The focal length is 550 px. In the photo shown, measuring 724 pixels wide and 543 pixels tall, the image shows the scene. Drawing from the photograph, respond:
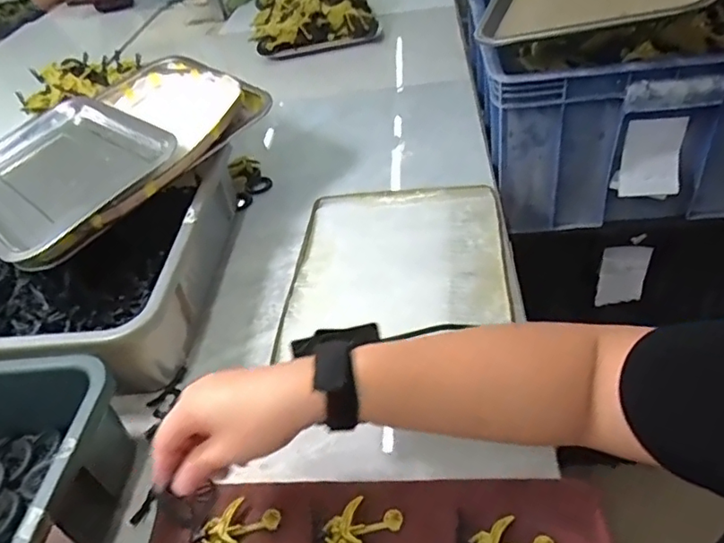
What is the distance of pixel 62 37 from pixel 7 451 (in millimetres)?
1834

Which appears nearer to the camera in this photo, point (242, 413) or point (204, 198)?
point (242, 413)

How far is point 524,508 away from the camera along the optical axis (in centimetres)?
39.9

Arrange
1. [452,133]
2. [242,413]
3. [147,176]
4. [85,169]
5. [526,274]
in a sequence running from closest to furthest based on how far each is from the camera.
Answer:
[242,413] < [147,176] < [85,169] < [452,133] < [526,274]

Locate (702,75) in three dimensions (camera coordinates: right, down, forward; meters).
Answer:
(0.381, -0.219, 0.600)

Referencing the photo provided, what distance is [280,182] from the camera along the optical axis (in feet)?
2.659

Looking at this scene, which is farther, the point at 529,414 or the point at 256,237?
the point at 256,237

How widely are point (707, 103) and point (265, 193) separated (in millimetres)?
571

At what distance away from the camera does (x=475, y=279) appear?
0.590m

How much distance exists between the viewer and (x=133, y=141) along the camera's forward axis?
0.661m

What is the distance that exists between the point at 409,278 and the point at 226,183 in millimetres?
274

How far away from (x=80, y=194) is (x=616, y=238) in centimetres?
68.6

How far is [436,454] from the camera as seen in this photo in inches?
17.79

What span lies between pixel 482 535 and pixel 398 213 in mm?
396

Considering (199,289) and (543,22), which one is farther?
(543,22)

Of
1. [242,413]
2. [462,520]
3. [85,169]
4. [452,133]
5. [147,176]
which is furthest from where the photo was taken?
[452,133]

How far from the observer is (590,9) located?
0.695 metres

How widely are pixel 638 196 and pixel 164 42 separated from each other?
124.1 cm

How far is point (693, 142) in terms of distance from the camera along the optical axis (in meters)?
0.673

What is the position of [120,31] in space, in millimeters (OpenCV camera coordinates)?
(-759, -756, 1792)

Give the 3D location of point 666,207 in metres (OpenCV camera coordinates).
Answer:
(0.415, -0.087, 0.734)

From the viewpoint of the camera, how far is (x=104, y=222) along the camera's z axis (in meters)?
0.586

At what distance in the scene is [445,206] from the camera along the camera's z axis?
68.8 cm
